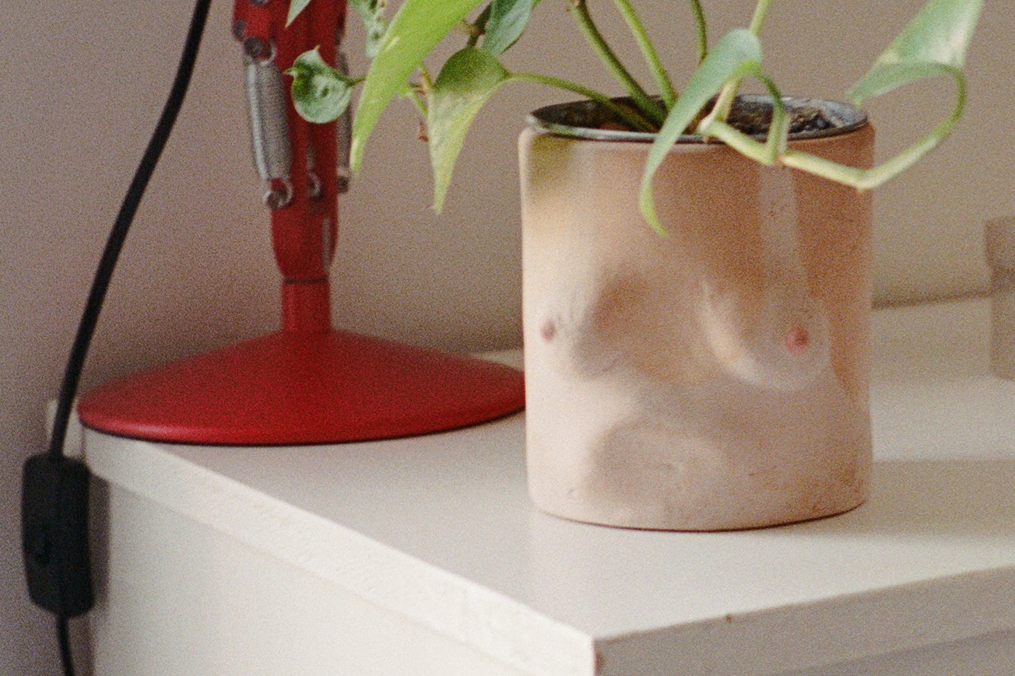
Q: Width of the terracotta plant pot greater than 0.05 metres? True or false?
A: true
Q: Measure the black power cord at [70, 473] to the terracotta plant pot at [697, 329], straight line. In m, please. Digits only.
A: 0.30
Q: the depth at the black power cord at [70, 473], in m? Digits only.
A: 1.32
